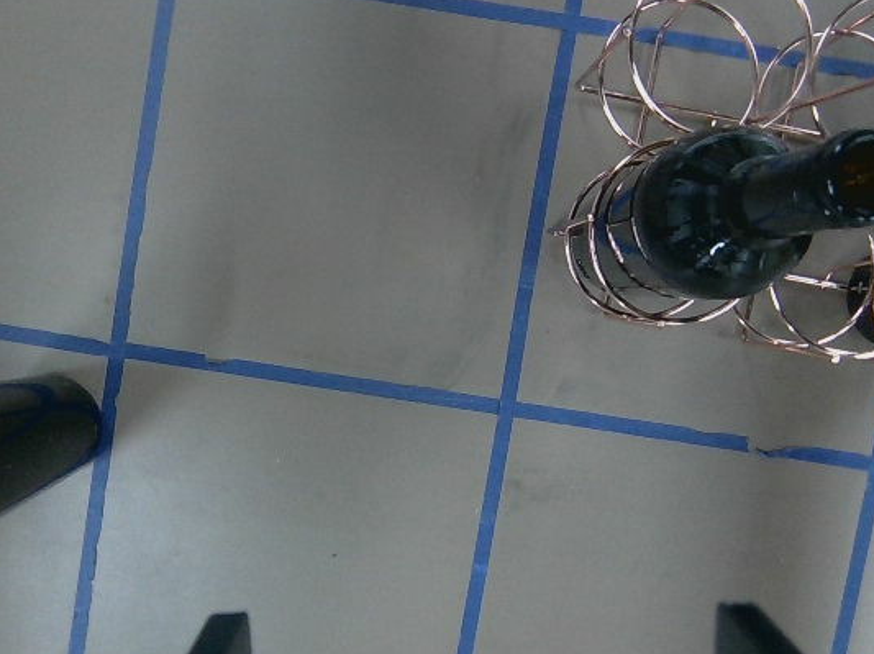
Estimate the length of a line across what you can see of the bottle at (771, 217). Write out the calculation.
Physical span ≈ 5.7 cm
Edge pixels: (771, 135), (771, 281)
Span in the image = 281 - 135 = 146 px
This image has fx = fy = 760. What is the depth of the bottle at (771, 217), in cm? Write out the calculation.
Distance from the camera = focal length * physical span / span in the image = 760 * 5.7 / 146 = 29.7 cm
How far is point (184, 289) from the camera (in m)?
0.47
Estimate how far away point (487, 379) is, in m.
0.47
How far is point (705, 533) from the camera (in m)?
0.48
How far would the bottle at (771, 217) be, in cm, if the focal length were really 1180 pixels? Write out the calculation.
Distance from the camera = focal length * physical span / span in the image = 1180 * 5.7 / 146 = 46.1 cm
